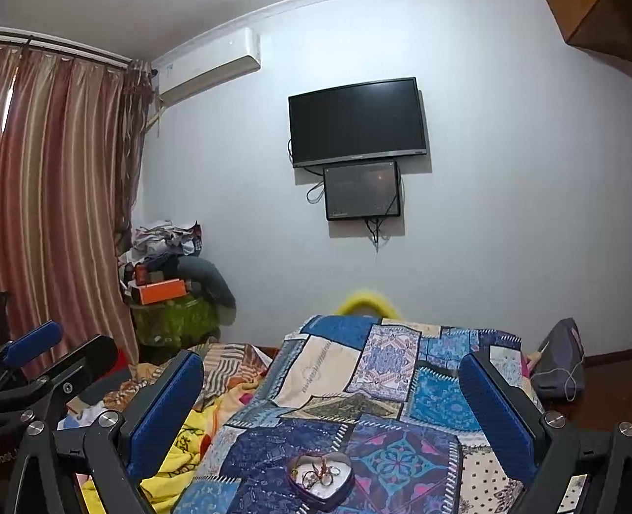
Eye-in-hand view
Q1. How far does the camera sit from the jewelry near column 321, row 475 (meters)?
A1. Approx. 0.360 m.

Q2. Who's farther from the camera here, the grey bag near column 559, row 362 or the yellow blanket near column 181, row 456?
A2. The grey bag.

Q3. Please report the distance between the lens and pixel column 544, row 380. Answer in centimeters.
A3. Approx. 108.6 cm.

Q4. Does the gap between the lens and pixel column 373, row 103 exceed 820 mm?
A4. Yes.

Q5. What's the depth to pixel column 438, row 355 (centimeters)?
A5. Approx. 81.0 cm.

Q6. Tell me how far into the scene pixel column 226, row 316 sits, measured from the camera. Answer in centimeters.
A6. Approx. 201.0 cm.

